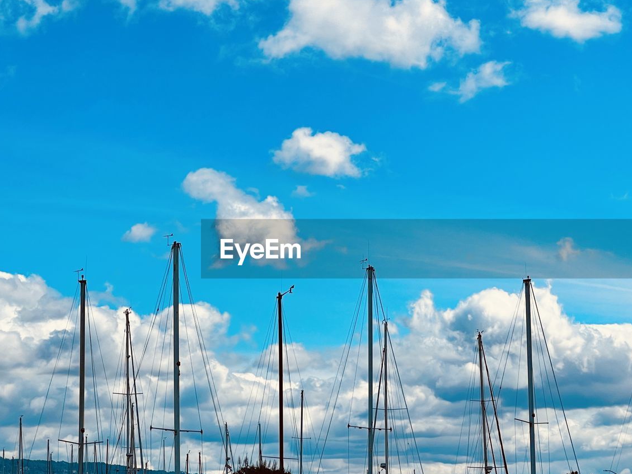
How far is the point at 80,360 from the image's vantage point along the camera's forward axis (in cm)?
6053

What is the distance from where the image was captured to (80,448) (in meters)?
56.6

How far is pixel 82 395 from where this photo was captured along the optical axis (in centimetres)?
5876

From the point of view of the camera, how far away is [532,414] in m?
66.4

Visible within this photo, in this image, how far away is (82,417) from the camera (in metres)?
57.8
